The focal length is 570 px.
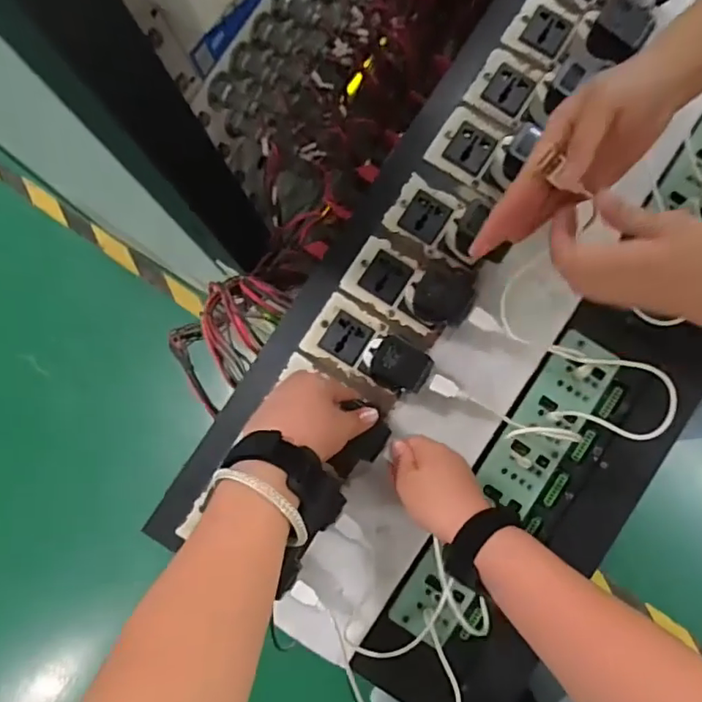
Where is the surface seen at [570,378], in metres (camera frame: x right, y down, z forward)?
(0.213, 0.029, 0.526)

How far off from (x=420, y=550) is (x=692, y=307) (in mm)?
305

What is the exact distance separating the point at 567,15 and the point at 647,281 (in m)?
0.361

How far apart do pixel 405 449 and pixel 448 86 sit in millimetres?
368

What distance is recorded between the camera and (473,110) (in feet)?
1.930

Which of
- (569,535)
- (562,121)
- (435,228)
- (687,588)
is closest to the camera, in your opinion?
(562,121)

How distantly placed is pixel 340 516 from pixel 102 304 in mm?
1484

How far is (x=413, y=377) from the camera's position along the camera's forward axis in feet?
1.617

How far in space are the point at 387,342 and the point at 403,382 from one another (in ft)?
0.122

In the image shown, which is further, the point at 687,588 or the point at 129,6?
the point at 687,588

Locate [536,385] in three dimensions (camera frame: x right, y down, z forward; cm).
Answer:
(18.0, 3.5, 52.8)

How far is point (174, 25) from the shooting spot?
49.7 centimetres

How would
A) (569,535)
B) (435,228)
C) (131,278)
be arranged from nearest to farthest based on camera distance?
(569,535), (435,228), (131,278)

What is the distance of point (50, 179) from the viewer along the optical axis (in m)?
1.329

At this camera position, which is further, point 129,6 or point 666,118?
point 129,6

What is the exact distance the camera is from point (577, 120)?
0.354 m

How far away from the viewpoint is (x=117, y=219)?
1407 mm

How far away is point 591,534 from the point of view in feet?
1.618

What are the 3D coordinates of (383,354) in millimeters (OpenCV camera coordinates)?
(31, 7, 494)

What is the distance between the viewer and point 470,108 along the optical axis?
1.933 feet

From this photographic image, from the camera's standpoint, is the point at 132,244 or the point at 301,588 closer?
the point at 301,588

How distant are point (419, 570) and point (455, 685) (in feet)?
0.343

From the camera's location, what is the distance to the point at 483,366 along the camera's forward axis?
51.3 cm
